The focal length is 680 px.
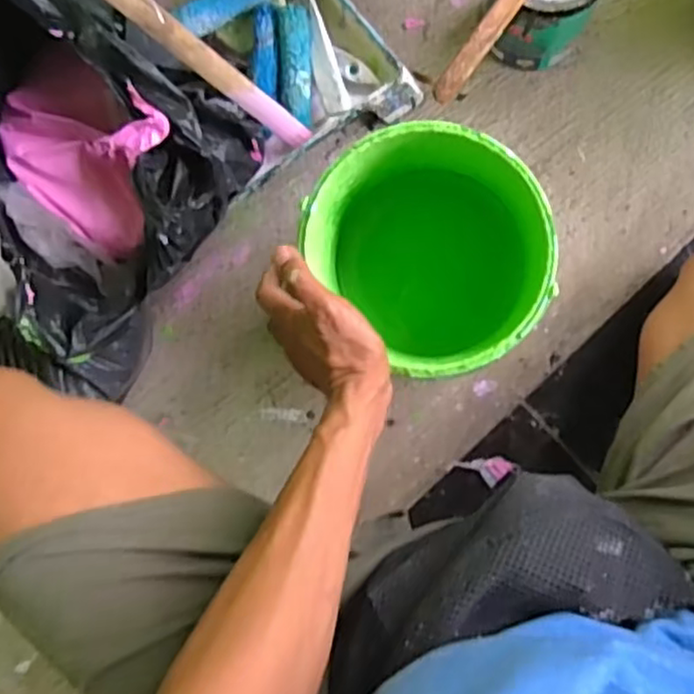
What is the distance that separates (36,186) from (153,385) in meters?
0.213

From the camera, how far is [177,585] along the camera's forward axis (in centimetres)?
44.7

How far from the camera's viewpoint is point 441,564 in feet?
1.356

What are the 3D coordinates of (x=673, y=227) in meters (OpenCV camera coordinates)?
(0.331, -0.121, 0.642)

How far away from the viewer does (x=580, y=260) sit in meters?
0.655

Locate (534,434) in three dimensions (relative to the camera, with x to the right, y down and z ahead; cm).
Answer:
(18.8, 8.3, 67.1)

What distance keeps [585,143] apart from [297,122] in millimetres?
287

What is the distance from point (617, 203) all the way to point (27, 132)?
54.9 cm

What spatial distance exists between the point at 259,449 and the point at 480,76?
0.434m

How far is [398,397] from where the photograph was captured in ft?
2.275

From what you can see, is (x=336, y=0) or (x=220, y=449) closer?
(x=336, y=0)

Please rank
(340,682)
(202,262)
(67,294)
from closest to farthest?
1. (340,682)
2. (67,294)
3. (202,262)

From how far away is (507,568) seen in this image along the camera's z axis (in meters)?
0.394

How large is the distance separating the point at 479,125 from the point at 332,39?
0.167 metres

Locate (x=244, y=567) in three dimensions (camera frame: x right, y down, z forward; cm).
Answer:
(-4.9, 10.9, 37.9)

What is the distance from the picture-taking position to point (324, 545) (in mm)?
397

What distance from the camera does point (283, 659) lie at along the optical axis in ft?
1.160

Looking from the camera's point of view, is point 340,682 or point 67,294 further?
point 67,294

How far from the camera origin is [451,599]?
0.393 meters

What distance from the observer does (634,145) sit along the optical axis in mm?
641

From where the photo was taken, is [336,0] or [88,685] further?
[336,0]

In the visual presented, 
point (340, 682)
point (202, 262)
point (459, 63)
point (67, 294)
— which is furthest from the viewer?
point (202, 262)
